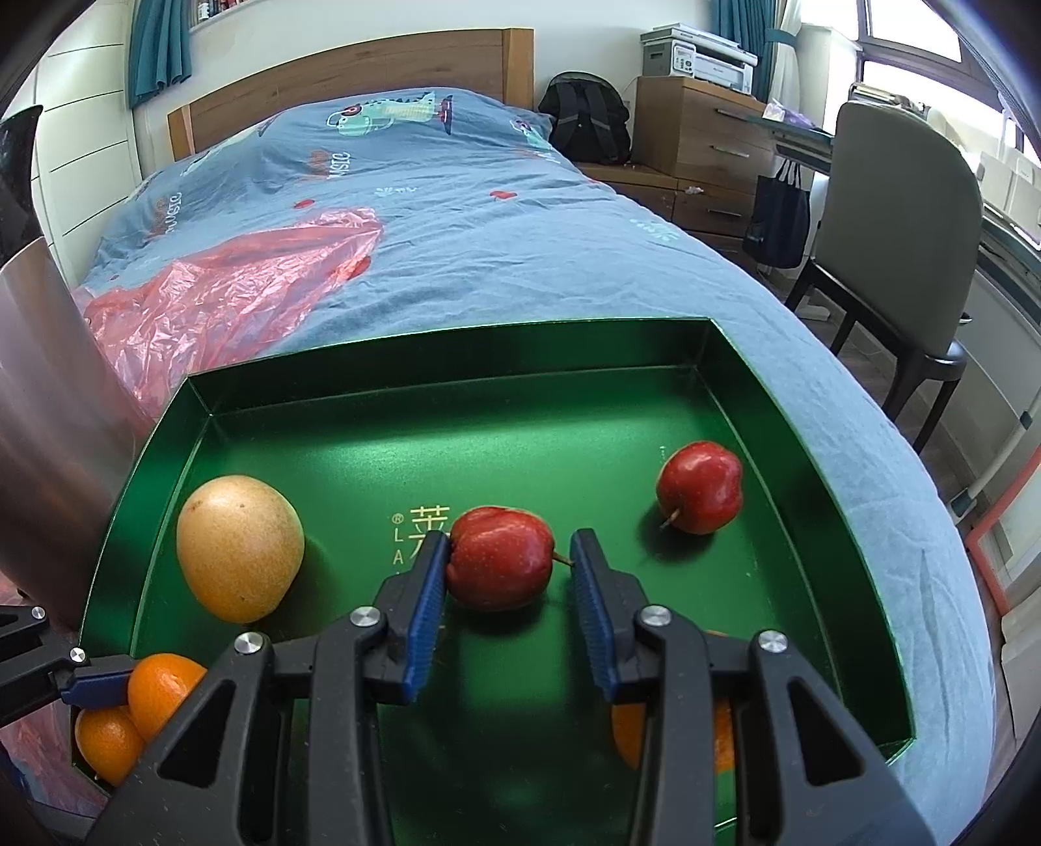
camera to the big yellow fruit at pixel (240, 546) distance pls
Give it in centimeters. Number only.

10.1

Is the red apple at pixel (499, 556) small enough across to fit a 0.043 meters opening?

Yes

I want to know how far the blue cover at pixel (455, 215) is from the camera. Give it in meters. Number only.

0.416

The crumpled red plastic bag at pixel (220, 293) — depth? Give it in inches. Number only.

11.7

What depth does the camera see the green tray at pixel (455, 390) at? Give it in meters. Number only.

0.196

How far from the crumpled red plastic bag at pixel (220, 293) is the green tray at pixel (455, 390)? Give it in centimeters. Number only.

29.5

